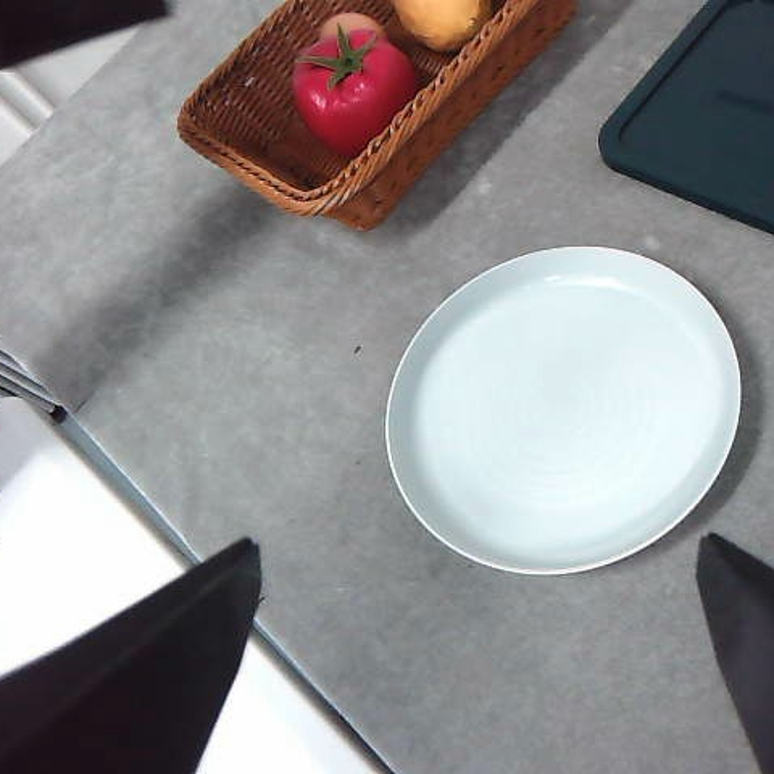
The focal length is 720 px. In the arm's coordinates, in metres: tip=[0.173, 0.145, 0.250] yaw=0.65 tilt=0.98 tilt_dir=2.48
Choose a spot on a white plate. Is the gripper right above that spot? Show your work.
White plate: pixel (563, 408)
Where the gripper would land: (671, 730)
Offset right in the image ≈ -0.033 m
Offset up in the image ≈ 0.152 m
Image right, in the arm's axes = (cos(yaw), sin(yaw)) = (cos(0.65), sin(0.65)) = (0.796, 0.605)
Image up, in the arm's axes = (-sin(yaw), cos(yaw)) = (-0.605, 0.796)
Move = offset right × image right + offset up × image up = -0.033 × (0.796, 0.605) + 0.152 × (-0.605, 0.796) = (-0.118, 0.101) m
Target = tip + move = (0.173, 0.145) + (-0.118, 0.101) = (0.055, 0.246) m
Length of the move = √((-0.118)² + 0.101²) = 0.155 m
Lined up (within 0.02 m)? 0.155 ≥ 0.02, so no
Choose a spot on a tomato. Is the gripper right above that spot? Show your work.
Tomato: pixel (350, 84)
Where the gripper would land: (671, 730)
Offset right in the image ≈ -0.144 m
Offset up in the image ≈ 0.377 m
Image right, in the arm's axes = (cos(yaw), sin(yaw)) = (cos(0.65), sin(0.65)) = (0.796, 0.605)
Image up, in the arm's axes = (-sin(yaw), cos(yaw)) = (-0.605, 0.796)
Move = offset right × image right + offset up × image up = -0.144 × (0.796, 0.605) + 0.377 × (-0.605, 0.796) = (-0.343, 0.213) m
Target = tip + move = (0.173, 0.145) + (-0.343, 0.213) = (-0.170, 0.358) m
Length of the move = √((-0.343)² + 0.213²) = 0.404 m
Lined up (within 0.02 m)? 0.404 ≥ 0.02, so no
